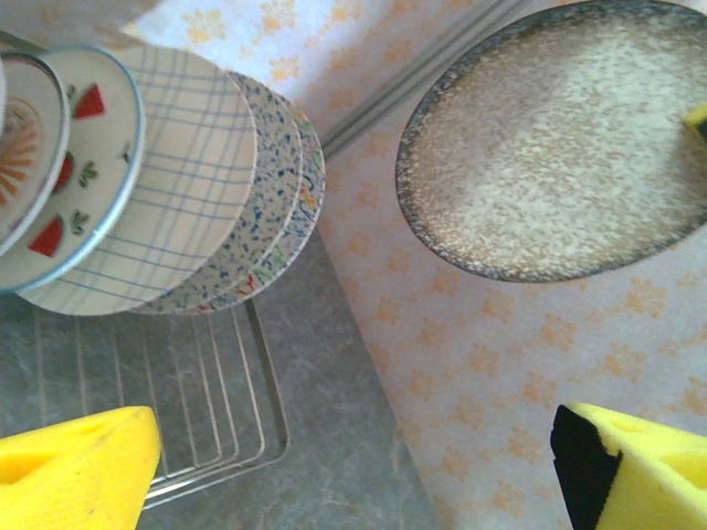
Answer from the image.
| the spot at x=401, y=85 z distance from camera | 75.6 cm |
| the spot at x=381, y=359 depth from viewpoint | 81.2 cm |
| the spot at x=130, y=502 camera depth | 8.6 cm |
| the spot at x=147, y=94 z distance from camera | 39.4 cm |
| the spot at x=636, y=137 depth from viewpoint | 33.8 cm |
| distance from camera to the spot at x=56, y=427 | 8.1 cm |
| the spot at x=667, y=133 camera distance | 32.6 cm |
